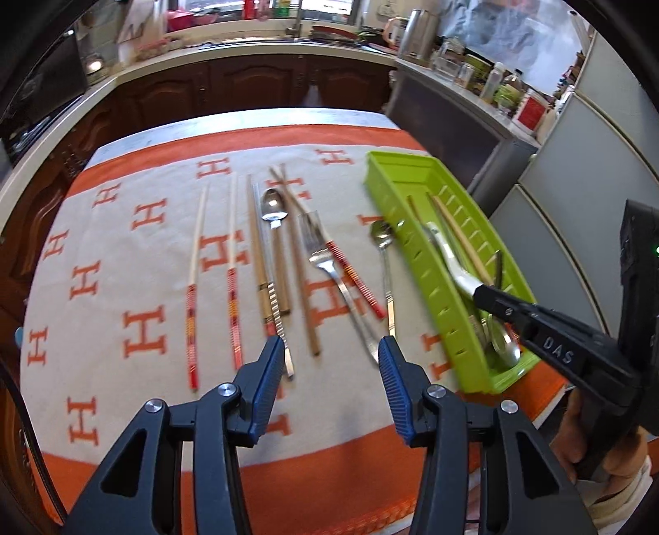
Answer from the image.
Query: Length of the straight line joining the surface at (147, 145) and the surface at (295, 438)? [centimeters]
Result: ~49.5 centimeters
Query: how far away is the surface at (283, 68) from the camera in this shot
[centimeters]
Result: ~67.6 centimeters
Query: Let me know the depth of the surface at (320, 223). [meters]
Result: ~0.269 meters
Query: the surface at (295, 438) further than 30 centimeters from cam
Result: No
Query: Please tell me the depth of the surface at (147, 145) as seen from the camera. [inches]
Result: ~12.7 inches
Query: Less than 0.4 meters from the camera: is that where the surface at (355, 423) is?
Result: Yes
